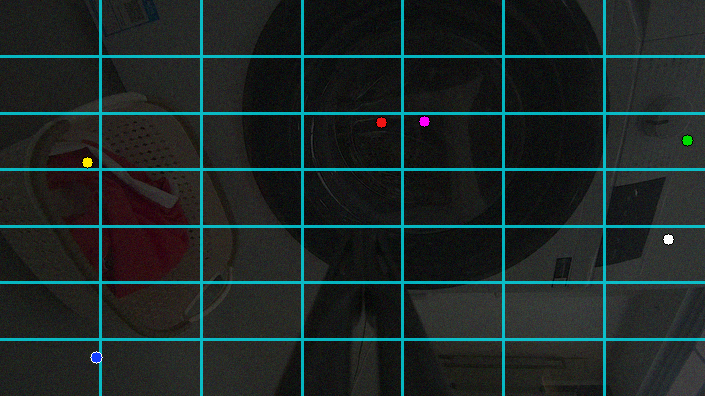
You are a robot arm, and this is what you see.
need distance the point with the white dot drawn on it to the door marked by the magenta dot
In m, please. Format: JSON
{"answer_m": 0.445}

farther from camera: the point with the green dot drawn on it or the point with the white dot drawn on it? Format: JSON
{"answer": "point with the white dot drawn on it"}

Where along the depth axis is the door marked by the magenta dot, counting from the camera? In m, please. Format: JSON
{"answer_m": 0.457}

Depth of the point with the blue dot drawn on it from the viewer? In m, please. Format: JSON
{"answer_m": 0.464}

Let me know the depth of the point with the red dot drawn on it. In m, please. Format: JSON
{"answer_m": 0.473}

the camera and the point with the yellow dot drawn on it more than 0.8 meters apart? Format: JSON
{"answer": false}

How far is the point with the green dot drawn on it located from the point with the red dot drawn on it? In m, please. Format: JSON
{"answer_m": 0.428}

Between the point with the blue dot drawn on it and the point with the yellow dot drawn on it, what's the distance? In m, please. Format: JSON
{"answer_m": 0.305}

